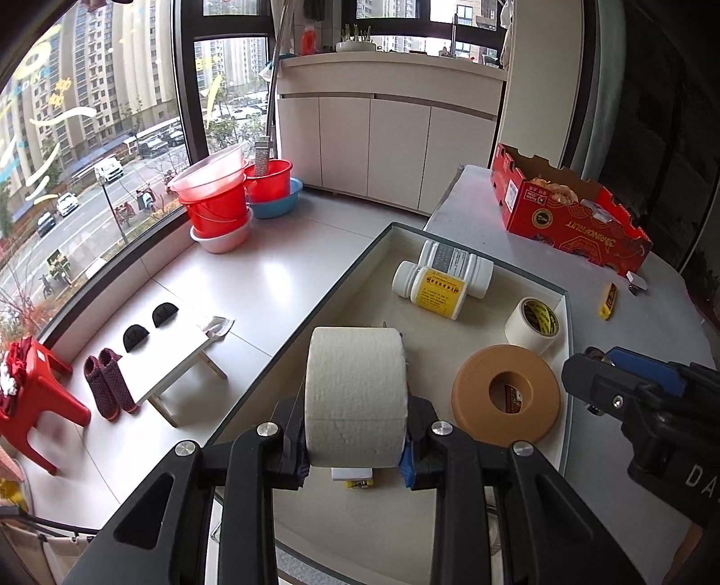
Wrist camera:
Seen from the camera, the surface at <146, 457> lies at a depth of 56.0cm.
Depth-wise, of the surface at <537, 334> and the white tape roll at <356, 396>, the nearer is the white tape roll at <356, 396>.
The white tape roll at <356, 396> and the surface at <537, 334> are 18.8cm apart.
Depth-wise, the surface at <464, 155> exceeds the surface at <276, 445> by 92.6cm.
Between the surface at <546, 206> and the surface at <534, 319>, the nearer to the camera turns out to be the surface at <534, 319>.
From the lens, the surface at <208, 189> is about 93.7cm away.
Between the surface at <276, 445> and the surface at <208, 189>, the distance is 115.4cm.
